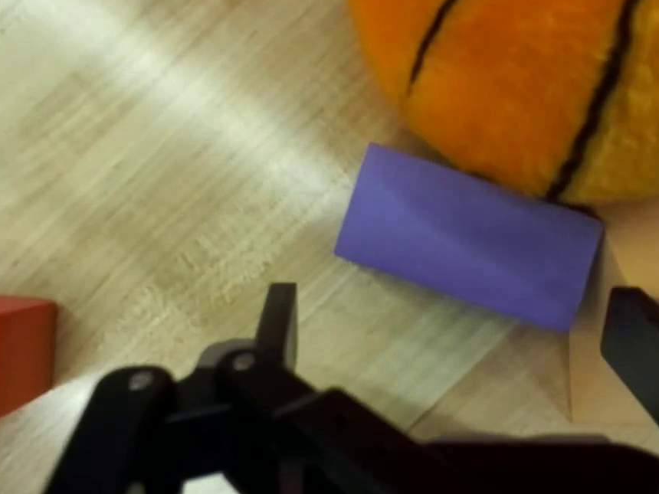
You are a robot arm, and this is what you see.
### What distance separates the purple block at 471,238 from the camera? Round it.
0.17 meters

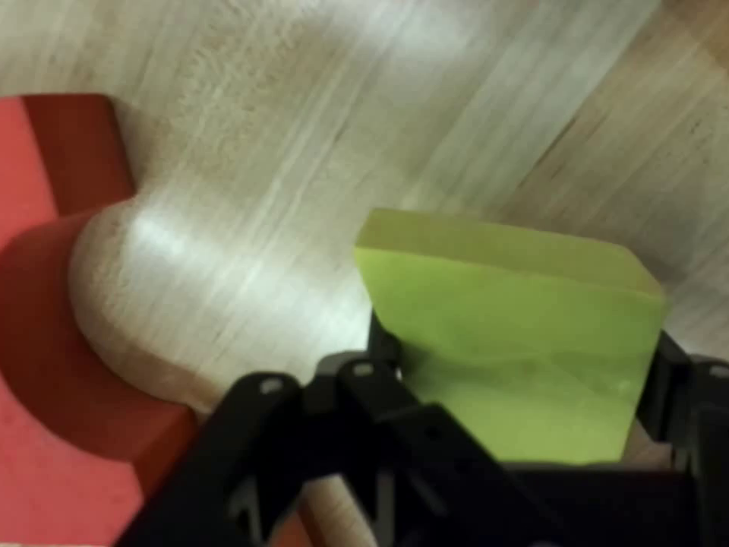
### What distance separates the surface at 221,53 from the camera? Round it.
0.18 meters

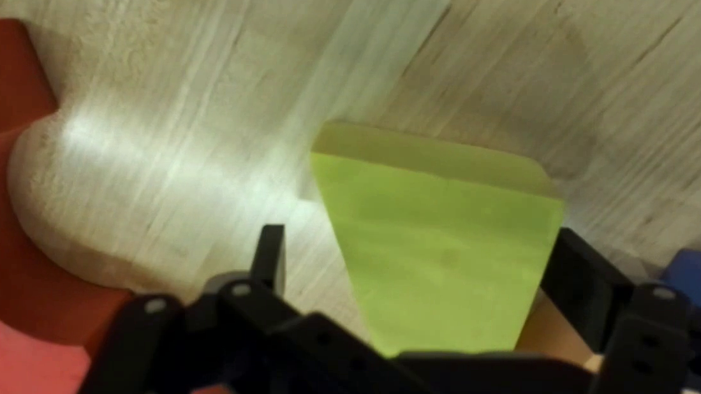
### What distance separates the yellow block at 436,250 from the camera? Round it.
0.14 meters

